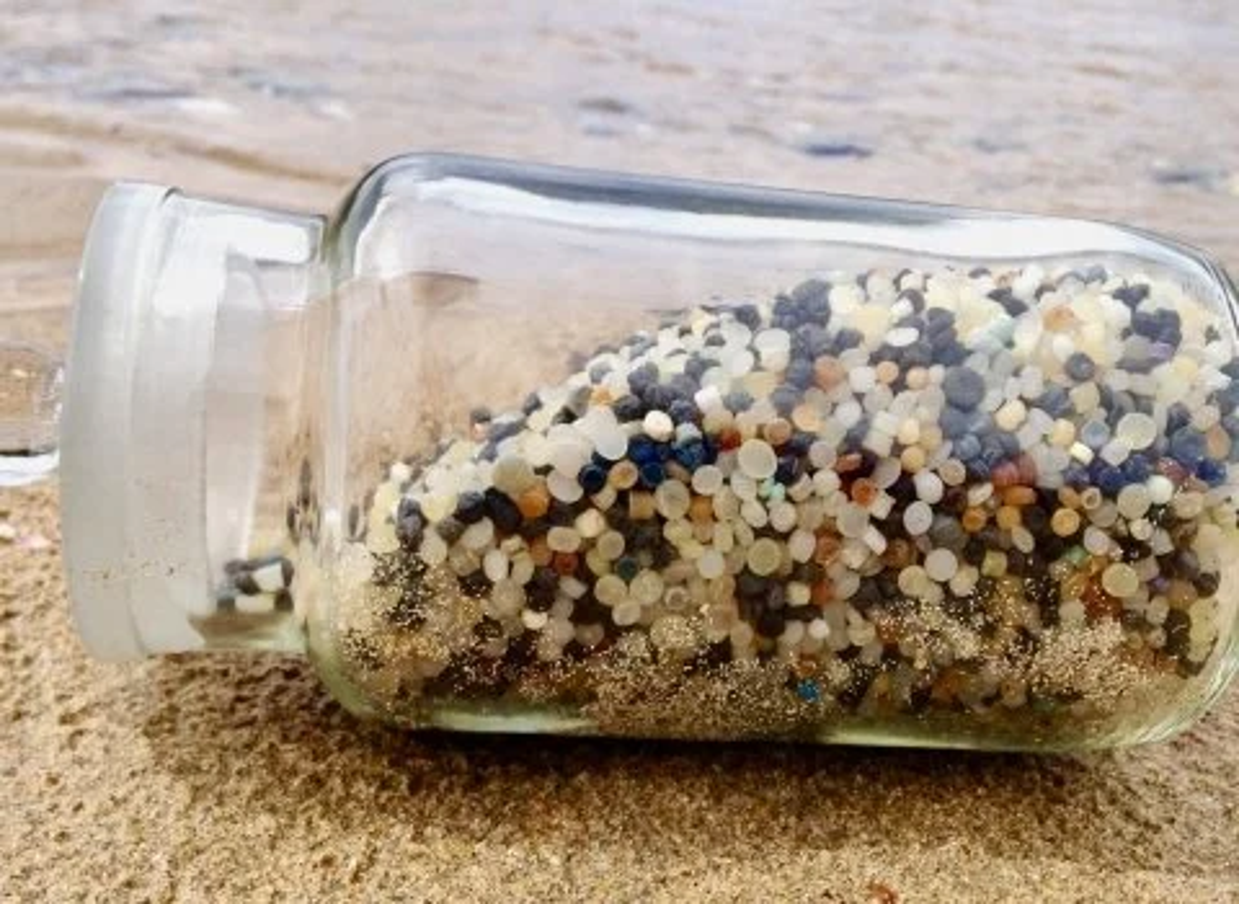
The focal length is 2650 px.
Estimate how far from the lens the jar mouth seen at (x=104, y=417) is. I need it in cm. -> 32.6 cm or so.
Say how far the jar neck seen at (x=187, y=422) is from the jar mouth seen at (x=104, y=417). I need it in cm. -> approx 1.0 cm
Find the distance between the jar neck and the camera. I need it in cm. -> Around 33.0 cm.
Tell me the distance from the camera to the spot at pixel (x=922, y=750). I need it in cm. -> It's 35.8 cm away.
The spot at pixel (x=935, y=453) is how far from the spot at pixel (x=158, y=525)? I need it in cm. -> About 9.8 cm apart.
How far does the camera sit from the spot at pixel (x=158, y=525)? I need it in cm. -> Estimated at 33.2 cm.
